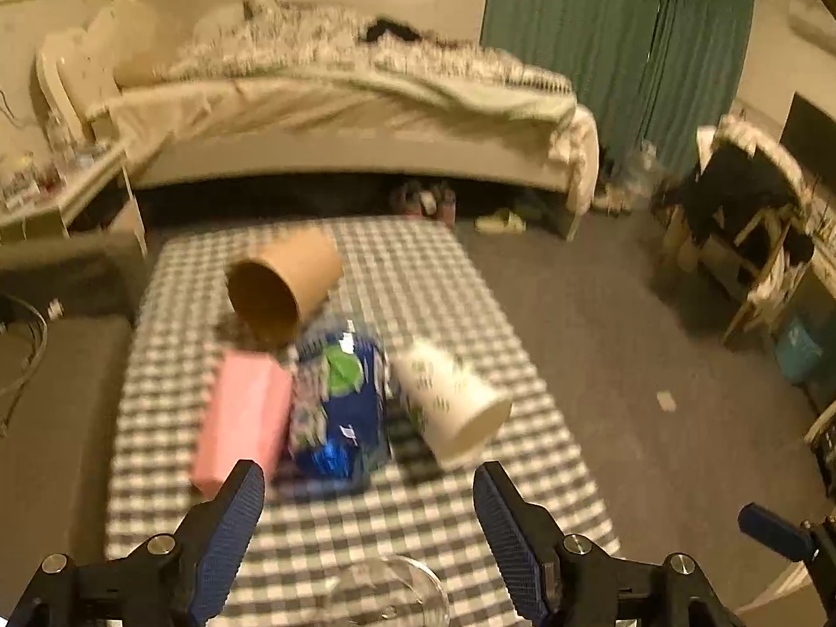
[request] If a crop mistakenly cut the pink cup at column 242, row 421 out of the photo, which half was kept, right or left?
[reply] right
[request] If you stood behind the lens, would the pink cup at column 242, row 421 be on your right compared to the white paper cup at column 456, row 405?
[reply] no
